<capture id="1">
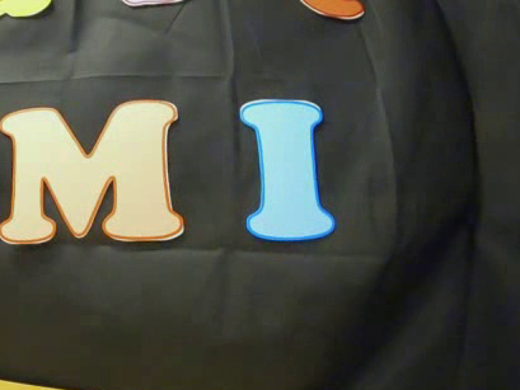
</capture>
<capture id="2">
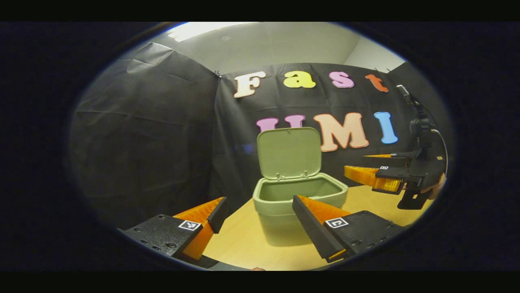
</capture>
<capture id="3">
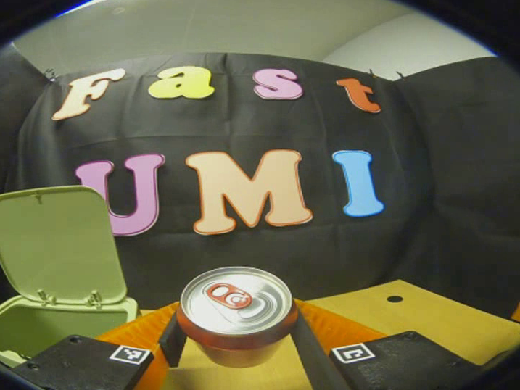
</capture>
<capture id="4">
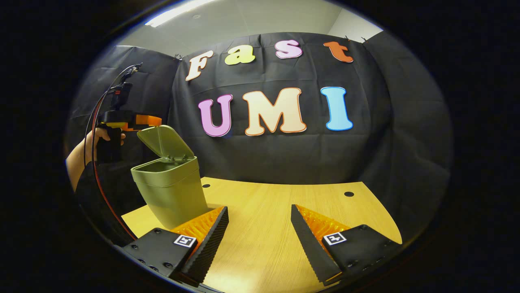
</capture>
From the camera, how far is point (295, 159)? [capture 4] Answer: 780 millimeters
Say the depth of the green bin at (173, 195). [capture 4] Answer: 316 millimeters
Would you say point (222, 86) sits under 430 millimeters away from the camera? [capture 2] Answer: no
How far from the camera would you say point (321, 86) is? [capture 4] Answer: 629 millimeters
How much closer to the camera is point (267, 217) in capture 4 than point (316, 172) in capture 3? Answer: 201 millimeters
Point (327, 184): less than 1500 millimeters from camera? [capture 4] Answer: yes
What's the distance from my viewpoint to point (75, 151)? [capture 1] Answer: 760 millimeters
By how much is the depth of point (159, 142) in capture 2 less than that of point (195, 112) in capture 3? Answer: 215 millimeters
